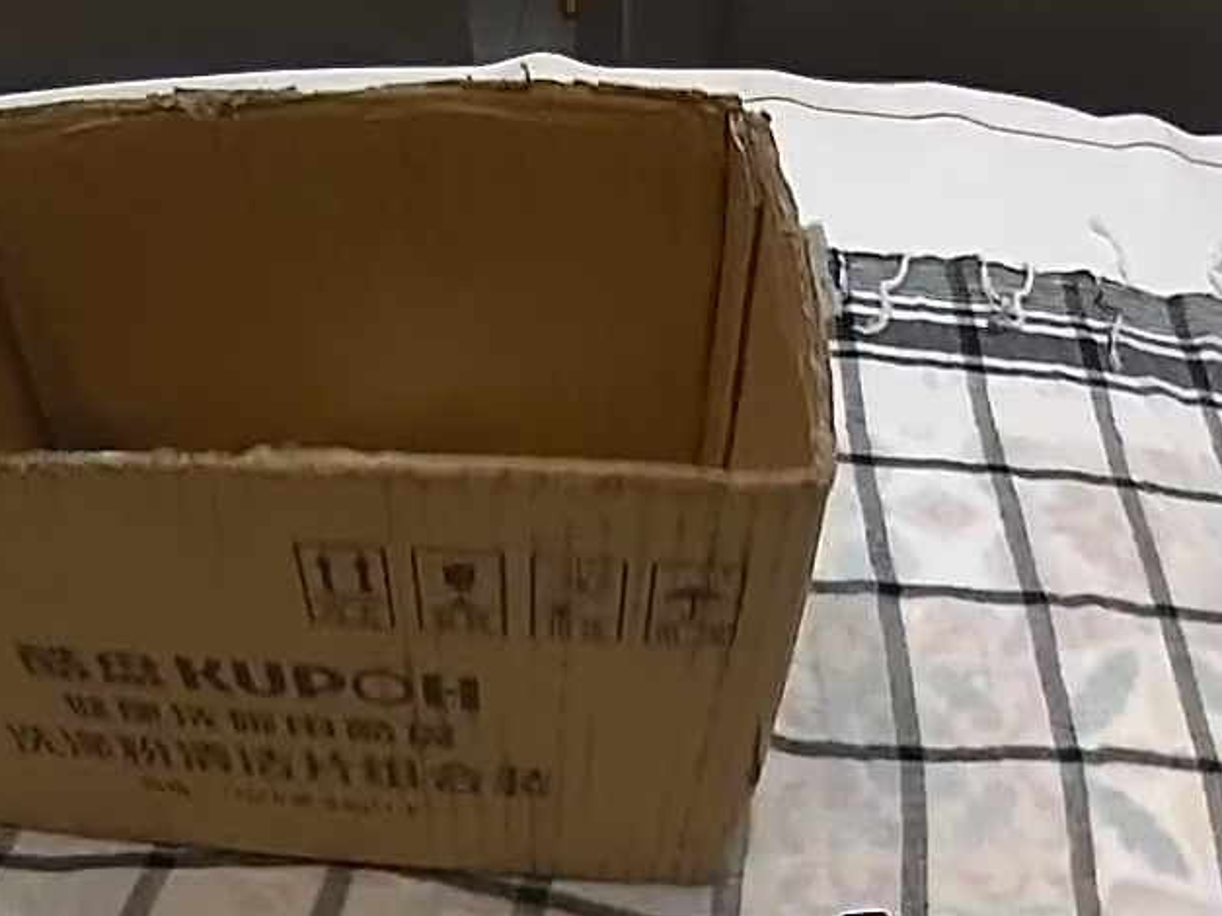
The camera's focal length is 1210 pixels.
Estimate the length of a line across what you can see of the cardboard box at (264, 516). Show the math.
Actual span ≈ 20.1 cm
Edges: (244, 848), (291, 91)
Apparent span = √((291 − 244)² + (848 − 91)²) = 758 px
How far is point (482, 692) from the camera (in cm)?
24.3
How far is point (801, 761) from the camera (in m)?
0.33
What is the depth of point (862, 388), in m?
0.43
